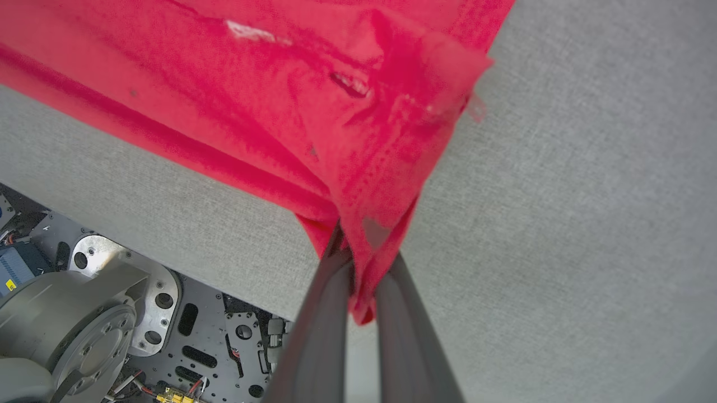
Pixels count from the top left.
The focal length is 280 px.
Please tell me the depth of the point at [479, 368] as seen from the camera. 17.1 centimeters
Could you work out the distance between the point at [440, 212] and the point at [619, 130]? 9.6 centimeters
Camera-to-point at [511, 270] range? 14.9 centimeters
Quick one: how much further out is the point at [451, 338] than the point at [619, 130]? 3.4 centimeters
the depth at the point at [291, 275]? 16.0 centimeters
